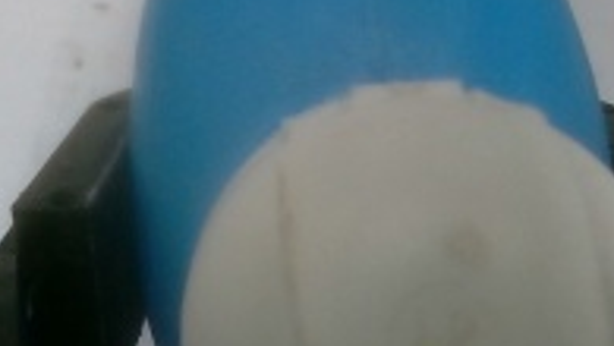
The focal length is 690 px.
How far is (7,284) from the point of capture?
71mm

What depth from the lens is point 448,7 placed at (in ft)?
0.241

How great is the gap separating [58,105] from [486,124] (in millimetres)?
320

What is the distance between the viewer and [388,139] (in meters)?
0.063

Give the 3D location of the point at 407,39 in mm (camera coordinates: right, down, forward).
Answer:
(10, -14, 70)

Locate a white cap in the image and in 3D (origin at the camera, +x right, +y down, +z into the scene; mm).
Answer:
(426,287), at (10, 9, 57)

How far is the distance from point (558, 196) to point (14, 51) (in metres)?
0.339

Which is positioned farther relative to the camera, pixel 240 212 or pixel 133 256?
pixel 133 256

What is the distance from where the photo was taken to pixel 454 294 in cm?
5.7

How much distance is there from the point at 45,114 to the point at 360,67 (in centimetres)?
31.5

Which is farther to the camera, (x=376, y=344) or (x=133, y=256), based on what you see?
(x=133, y=256)

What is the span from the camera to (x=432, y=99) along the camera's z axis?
6.7cm

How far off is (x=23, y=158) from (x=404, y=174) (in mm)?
333

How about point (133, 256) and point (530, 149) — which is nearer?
point (530, 149)

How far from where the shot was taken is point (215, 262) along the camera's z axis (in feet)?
0.208

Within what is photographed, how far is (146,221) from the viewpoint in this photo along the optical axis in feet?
0.271

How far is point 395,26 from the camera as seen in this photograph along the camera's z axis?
7.1cm

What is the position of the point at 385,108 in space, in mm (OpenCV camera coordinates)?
(8, -6, 66)
